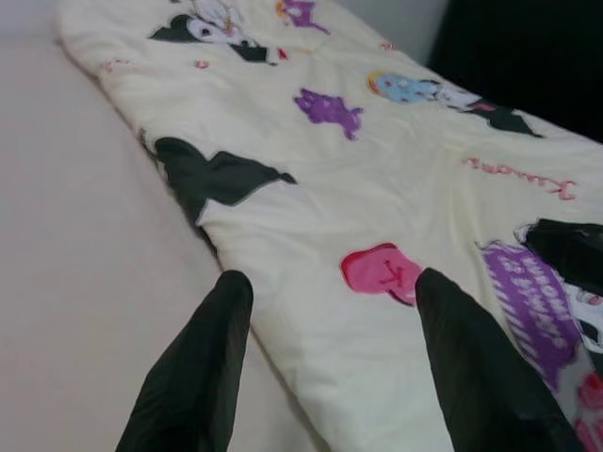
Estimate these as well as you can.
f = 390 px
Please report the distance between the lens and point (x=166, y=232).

362 mm.

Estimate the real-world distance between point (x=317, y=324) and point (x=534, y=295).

My estimate is 202 mm.

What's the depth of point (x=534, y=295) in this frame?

Close to 332 mm.

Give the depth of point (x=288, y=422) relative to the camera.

The camera is 265 mm from point (x=288, y=422).

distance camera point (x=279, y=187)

I'd estimate 379 mm.

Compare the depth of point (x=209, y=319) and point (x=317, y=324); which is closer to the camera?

It's point (x=209, y=319).

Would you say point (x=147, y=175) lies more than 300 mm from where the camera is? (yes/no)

yes

